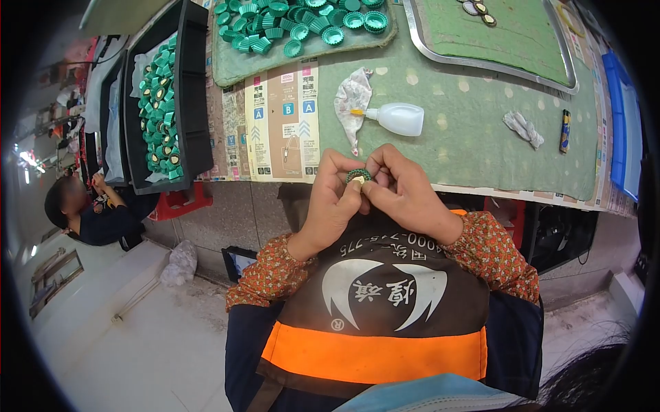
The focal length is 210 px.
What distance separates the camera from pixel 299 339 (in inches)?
8.39

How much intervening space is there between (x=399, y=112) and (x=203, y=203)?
149.1 cm

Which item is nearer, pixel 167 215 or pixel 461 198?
pixel 461 198

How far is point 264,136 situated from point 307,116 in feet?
0.28

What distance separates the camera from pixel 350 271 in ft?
0.93

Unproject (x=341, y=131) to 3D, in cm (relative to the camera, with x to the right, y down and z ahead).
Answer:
(1.4, -11.4, 30.7)

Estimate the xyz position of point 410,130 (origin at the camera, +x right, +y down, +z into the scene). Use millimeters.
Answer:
(106, -103, 261)

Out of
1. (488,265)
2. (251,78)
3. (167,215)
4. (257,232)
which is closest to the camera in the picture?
(488,265)

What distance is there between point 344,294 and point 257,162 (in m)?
0.27

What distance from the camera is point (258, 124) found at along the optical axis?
0.34 m

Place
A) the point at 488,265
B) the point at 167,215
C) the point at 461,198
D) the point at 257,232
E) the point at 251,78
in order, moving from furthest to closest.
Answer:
the point at 257,232 > the point at 167,215 > the point at 461,198 > the point at 251,78 > the point at 488,265

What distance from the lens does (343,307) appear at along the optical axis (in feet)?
0.75

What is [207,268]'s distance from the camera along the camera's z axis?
1.73 m

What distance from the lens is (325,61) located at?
273 millimetres

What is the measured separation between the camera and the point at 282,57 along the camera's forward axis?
0.28 metres

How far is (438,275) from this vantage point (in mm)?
231

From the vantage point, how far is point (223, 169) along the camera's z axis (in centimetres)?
39.3

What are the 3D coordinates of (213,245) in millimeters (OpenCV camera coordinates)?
(-1041, 345, 1624)

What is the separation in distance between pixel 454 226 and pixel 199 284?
2023mm

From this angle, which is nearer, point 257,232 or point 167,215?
point 167,215

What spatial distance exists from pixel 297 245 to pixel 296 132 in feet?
0.58

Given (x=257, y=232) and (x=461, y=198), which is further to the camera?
(x=257, y=232)

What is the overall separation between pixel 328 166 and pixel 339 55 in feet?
0.60
